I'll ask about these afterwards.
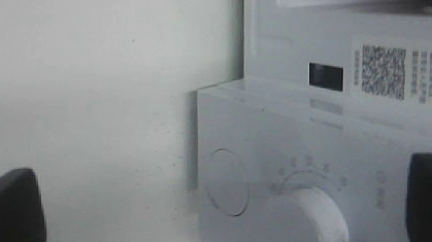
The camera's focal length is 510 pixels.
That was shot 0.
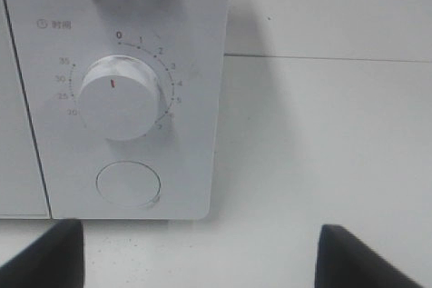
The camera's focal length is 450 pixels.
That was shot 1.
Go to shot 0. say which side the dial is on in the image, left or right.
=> right
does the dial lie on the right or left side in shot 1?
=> left
